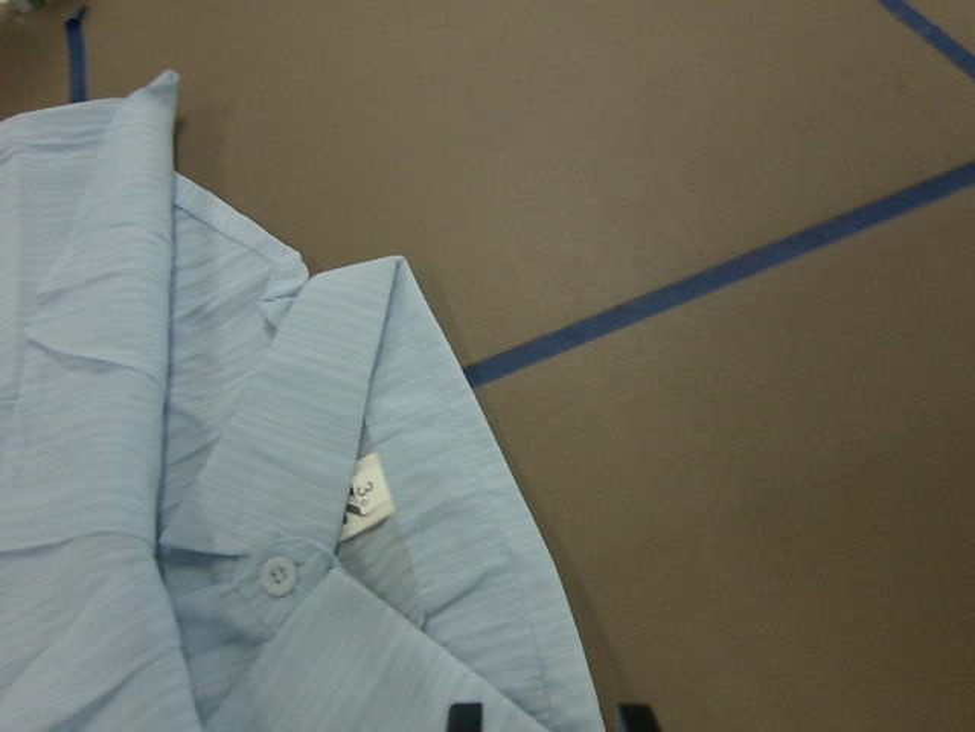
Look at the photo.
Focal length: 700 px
Which side of the image, left or right, is nearer to the shirt at (x=198, y=392)?
=> left
Which side should I shove the white button at (x=279, y=572) from, right or left, so it slides out of the frame across the more distant side edge?
=> left
